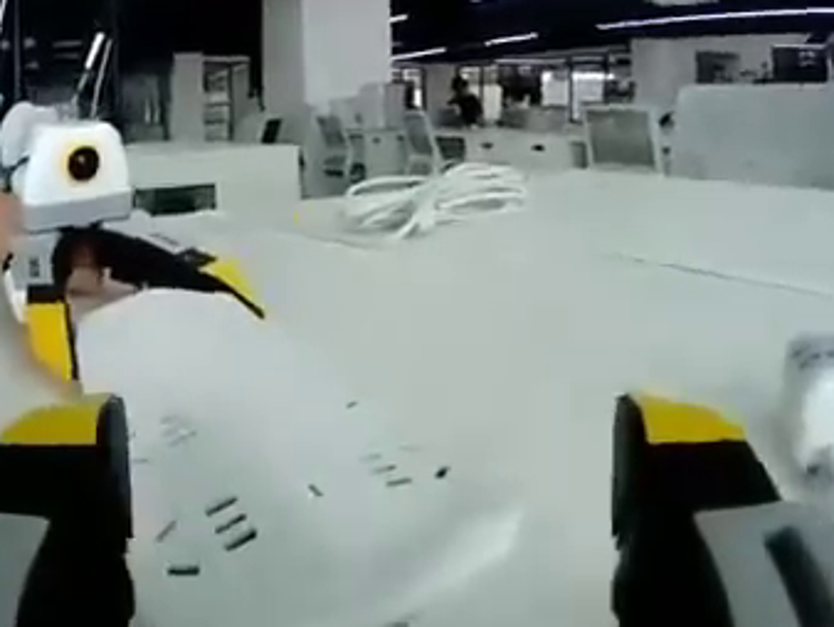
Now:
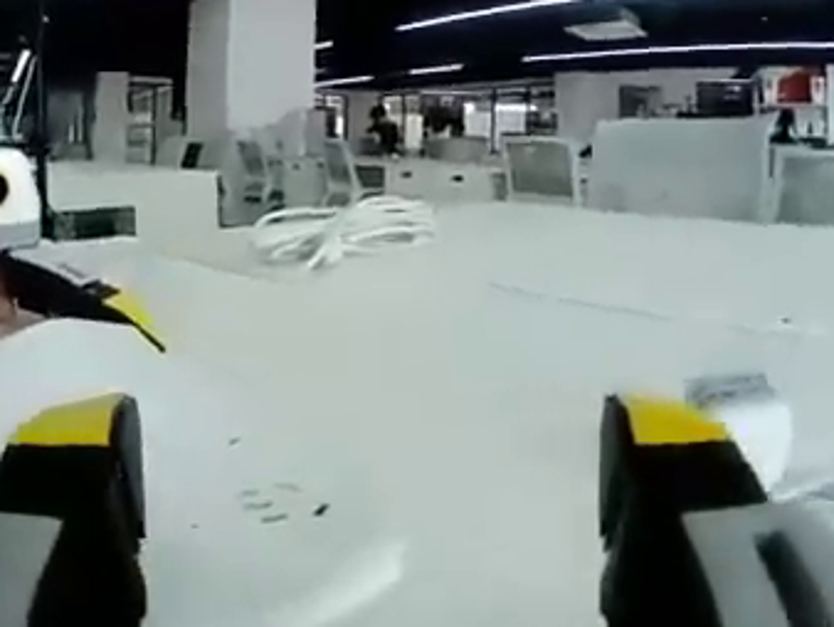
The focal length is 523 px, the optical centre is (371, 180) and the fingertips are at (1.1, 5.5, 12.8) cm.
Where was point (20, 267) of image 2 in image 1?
[113, 239]
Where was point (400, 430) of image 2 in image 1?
[509, 394]
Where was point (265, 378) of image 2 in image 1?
[369, 344]
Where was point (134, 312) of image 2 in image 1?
[232, 279]
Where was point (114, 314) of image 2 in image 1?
[211, 282]
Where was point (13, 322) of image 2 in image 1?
[105, 294]
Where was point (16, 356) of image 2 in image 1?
[108, 328]
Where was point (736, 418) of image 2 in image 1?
out of view
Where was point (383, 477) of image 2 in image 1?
[491, 442]
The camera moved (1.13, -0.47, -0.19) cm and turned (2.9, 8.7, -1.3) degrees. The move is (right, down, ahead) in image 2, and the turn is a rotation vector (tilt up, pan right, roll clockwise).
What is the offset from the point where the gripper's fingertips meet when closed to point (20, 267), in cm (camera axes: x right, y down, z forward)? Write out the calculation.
In image 1: (113, 239)
Lens distortion: too large to triangulate
Estimated depth: about 26.8 cm
Right of the camera: about -21.7 cm
Down from the camera: about 5.4 cm
Offset = (right, down, depth) - fingertips = (-21.7, 5.4, 26.8) - (1.1, 5.5, 12.8) = (-22.8, -0.1, 14.0) cm
Is that point where the fingertips would close? no
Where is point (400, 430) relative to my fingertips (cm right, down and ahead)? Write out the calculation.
In image 1: (509, 394)
Lens distortion: too large to triangulate
Estimated depth: about 20.5 cm
Right of the camera: about 1.3 cm
Down from the camera: about 10.7 cm
Offset = (right, down, depth) - fingertips = (1.3, 10.7, 20.5) - (1.1, 5.5, 12.8) = (0.2, 5.2, 7.7) cm
Is that point where the fingertips would close? no
